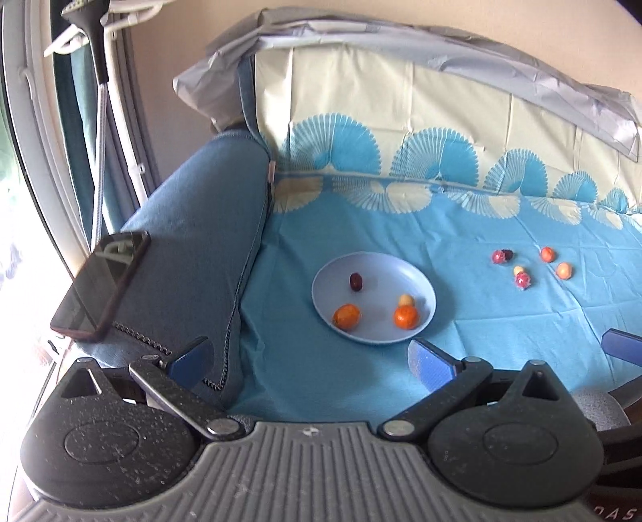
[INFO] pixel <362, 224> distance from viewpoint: 26.0 in.
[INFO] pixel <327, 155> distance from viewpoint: 29.1 in.
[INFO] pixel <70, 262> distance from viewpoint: 33.3 in.
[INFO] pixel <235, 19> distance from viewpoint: 26.0 in.
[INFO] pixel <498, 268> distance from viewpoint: 21.0 in.
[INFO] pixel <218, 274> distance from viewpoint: 15.1 in.
